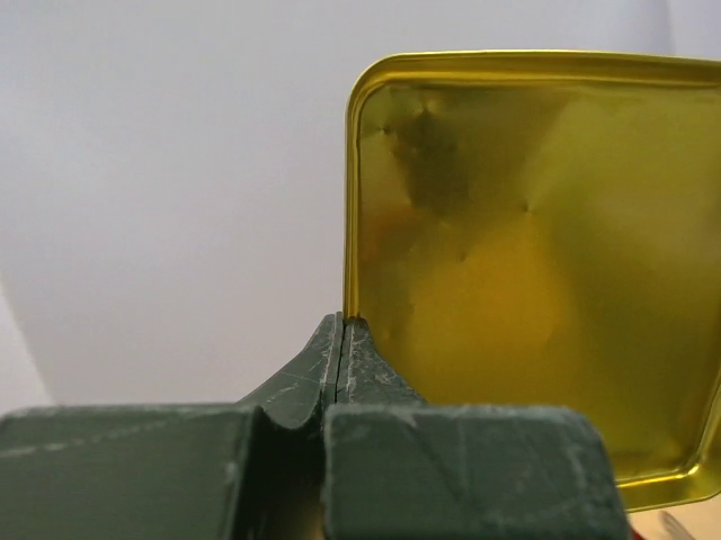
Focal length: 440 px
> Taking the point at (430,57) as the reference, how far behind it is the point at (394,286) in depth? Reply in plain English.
It's 1.1 inches deeper.
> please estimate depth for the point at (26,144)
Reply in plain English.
About 17.2 inches from the camera.
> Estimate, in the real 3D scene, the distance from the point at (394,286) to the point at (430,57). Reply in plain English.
Somewhere around 2.8 inches.
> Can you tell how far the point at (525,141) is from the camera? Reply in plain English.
5.5 inches, roughly.
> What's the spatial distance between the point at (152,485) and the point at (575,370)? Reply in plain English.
That's roughly 7.0 inches.
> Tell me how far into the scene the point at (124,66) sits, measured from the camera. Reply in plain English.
Approximately 16.8 inches.
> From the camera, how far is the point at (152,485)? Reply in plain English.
Looks like 1.2 inches.
